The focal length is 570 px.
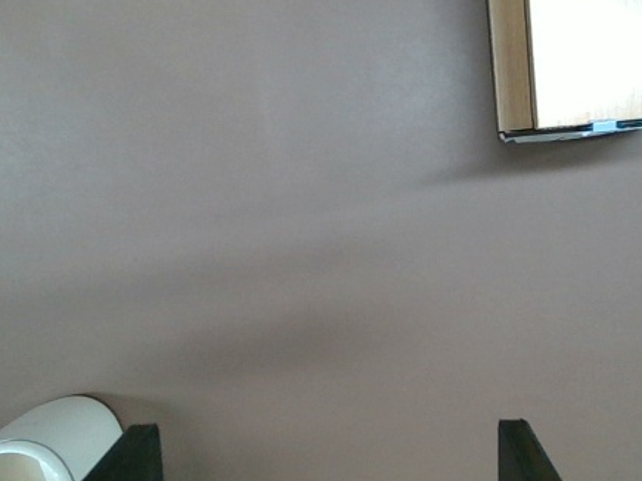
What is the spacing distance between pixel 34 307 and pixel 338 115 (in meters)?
0.41

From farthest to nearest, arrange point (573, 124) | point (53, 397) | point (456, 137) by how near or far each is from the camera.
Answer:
point (53, 397) → point (456, 137) → point (573, 124)

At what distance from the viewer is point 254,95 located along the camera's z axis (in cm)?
62.1

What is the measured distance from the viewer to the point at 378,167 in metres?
0.62

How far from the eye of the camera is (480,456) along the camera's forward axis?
66.0 centimetres

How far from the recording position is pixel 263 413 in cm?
67.6

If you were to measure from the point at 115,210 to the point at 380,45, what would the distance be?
1.130 feet

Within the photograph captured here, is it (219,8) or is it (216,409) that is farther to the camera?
(216,409)

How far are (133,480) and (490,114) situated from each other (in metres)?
0.56

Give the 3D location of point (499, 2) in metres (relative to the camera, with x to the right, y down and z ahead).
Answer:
(0.183, -0.245, 0.560)

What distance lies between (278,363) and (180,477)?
0.18 meters

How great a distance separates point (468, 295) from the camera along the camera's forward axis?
0.63m

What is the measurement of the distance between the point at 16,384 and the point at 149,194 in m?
0.28

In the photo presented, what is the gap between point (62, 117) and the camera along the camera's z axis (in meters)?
0.65

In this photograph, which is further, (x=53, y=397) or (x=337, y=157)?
(x=53, y=397)

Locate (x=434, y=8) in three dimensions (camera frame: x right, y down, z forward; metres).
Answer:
(0.121, -0.248, 0.589)

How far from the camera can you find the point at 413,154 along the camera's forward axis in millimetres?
615

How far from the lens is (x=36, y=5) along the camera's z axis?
629 millimetres

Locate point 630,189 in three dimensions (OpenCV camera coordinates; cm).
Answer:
(34.2, -5.6, 59.8)

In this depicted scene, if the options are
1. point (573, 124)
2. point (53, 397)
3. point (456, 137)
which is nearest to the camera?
point (573, 124)

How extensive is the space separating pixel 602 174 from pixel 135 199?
519 millimetres

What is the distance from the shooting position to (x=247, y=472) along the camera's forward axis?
689 mm

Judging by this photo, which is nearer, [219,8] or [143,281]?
[219,8]
